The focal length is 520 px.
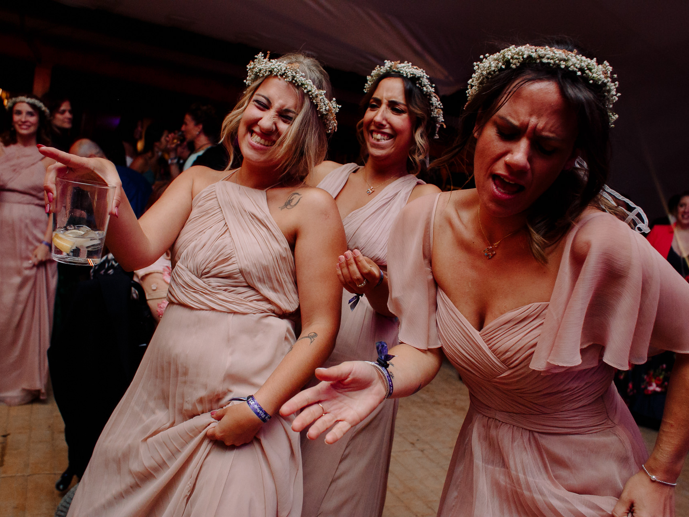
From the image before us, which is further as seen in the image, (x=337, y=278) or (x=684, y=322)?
(x=337, y=278)

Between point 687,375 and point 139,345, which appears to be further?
point 139,345

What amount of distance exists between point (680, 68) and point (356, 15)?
2676 mm

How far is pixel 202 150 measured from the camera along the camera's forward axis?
4168 millimetres

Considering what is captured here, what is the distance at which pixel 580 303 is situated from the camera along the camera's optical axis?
3.75 feet

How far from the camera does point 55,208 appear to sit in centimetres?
127

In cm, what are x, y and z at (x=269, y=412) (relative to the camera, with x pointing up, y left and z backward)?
(-43, 21, -145)

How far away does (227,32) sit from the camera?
5.28 meters

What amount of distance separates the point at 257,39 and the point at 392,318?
4274mm

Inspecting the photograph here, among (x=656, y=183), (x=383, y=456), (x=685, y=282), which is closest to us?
(x=685, y=282)

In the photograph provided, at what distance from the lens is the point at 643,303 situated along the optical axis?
3.73ft

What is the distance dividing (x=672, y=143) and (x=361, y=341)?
168 inches

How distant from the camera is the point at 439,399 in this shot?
478cm

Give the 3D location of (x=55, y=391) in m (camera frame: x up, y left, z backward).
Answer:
(-0.62, 1.34, -2.39)

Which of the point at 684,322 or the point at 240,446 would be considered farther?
the point at 240,446

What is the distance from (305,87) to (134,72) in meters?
4.96

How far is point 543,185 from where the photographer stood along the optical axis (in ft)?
4.01

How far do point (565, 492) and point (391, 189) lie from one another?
135 centimetres

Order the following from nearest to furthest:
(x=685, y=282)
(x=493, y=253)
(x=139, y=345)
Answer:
(x=685, y=282) < (x=493, y=253) < (x=139, y=345)

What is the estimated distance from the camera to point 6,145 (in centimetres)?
379

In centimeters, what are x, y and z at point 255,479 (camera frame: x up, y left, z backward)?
(-61, 25, -143)

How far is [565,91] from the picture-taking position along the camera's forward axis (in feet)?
3.78

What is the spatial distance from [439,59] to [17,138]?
364cm
